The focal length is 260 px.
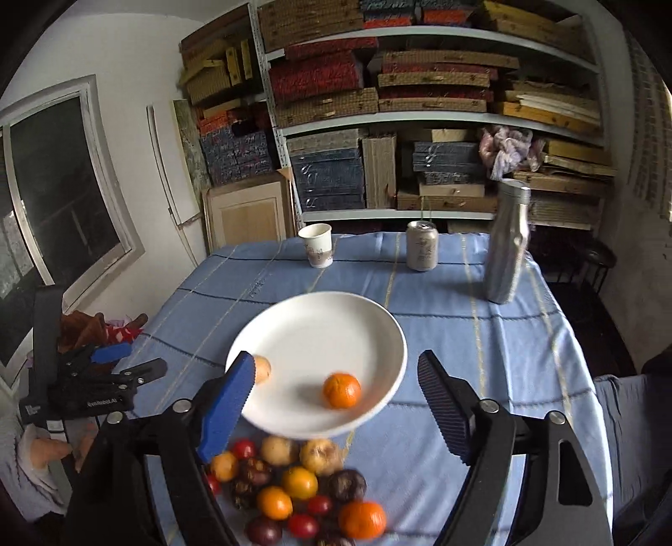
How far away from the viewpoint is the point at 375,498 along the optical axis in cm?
20.3

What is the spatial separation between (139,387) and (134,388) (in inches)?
12.43

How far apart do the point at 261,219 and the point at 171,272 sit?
0.659 meters

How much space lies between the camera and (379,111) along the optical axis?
3.338ft

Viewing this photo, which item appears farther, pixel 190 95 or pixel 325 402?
pixel 190 95

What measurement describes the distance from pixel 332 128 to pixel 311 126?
0.387 ft

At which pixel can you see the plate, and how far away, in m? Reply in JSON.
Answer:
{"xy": [370, 332], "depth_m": 0.389}

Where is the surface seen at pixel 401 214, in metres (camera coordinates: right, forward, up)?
(0.342, 1.322, 0.386)

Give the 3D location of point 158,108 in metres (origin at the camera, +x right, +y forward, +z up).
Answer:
(-1.058, 0.972, 1.047)

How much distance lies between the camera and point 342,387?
27.8 centimetres

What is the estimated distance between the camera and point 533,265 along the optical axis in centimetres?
43.0

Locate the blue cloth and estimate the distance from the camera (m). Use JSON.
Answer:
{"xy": [483, 336], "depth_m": 0.349}

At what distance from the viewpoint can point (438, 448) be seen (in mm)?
236

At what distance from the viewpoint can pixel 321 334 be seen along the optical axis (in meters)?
0.406

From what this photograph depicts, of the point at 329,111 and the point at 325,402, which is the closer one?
the point at 325,402

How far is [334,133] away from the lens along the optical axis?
1.176m

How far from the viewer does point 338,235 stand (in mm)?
682

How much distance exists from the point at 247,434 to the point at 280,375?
10.0 cm

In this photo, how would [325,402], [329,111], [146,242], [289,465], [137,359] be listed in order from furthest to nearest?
[146,242]
[329,111]
[137,359]
[325,402]
[289,465]
